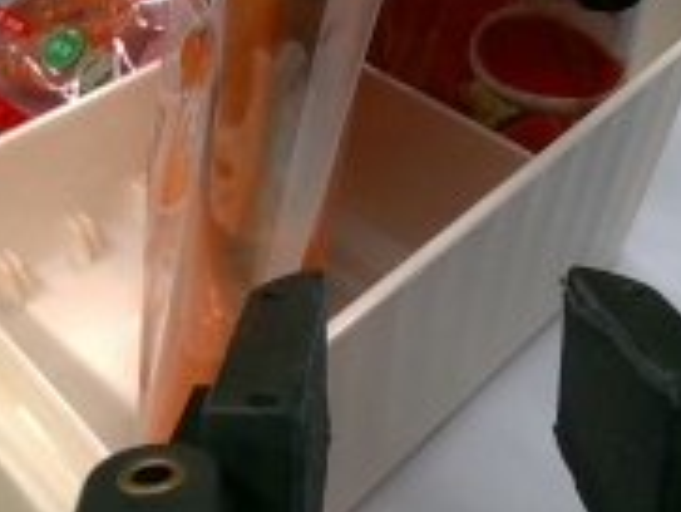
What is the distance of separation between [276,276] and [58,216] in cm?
16.1

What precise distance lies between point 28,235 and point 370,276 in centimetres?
10.5

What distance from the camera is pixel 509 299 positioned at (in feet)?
0.652

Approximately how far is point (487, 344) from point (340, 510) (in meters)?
0.055

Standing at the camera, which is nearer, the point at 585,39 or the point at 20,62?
the point at 585,39

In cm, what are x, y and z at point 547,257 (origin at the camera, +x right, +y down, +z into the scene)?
(5.2, 0.1, 20.4)

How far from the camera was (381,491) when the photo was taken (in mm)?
212

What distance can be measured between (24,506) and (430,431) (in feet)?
0.344

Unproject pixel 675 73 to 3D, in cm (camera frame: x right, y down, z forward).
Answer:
(8.3, -4.5, 20.0)

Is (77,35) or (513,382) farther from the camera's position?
(77,35)

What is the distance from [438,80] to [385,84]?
0.016 m

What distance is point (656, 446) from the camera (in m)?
0.072

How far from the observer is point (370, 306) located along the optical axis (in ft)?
0.464

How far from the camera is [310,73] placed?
108mm

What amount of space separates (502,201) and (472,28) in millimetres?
78

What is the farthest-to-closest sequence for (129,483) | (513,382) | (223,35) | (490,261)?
1. (513,382)
2. (490,261)
3. (223,35)
4. (129,483)

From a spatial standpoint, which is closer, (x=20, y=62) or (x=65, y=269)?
(x=65, y=269)

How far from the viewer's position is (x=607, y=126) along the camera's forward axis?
7.14 inches

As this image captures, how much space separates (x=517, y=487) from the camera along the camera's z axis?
212 mm

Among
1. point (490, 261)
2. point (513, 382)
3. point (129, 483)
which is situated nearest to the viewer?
point (129, 483)

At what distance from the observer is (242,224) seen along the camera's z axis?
121 millimetres

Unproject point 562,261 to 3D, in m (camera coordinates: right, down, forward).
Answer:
(0.060, 0.002, 0.217)

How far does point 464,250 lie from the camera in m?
0.159
